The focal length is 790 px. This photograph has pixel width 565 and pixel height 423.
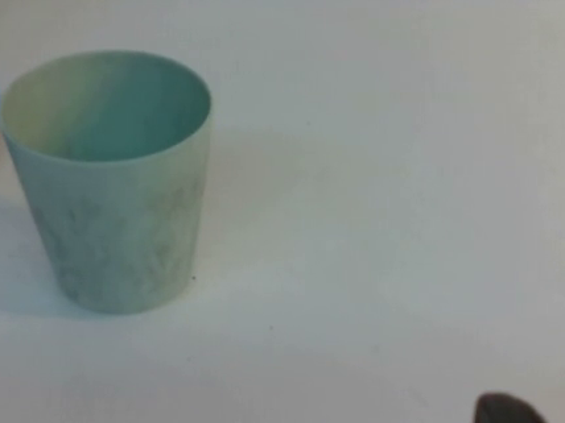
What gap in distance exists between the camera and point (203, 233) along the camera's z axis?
36.8 cm

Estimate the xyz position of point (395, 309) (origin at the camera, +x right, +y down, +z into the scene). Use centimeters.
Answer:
(4.8, 4.1, 33.6)

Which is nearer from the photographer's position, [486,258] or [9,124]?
[9,124]

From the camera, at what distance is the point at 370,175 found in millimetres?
410

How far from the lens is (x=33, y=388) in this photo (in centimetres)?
29.4

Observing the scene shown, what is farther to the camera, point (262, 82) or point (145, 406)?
point (262, 82)

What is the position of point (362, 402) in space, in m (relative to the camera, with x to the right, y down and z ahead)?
(0.030, 0.072, 0.296)

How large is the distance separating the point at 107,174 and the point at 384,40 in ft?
1.007

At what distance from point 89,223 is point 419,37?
321mm

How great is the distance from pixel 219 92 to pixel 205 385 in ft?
0.717

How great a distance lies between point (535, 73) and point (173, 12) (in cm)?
24.1

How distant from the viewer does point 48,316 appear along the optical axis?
1.057 feet

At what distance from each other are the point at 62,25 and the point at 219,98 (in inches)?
5.41

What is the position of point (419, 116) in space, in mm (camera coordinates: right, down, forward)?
(78, -54, 458)

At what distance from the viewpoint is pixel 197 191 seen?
1.008 feet

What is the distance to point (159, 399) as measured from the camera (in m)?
0.292

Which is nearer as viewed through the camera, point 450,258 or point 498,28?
point 450,258

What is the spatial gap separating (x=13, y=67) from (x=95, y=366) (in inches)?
9.78

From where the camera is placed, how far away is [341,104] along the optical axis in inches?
18.28

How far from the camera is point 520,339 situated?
32.6cm

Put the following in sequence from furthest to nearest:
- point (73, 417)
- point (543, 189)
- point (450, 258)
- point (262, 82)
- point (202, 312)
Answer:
1. point (262, 82)
2. point (543, 189)
3. point (450, 258)
4. point (202, 312)
5. point (73, 417)

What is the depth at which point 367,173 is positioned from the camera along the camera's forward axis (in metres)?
0.412

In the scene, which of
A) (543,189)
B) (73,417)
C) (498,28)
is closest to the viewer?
(73,417)
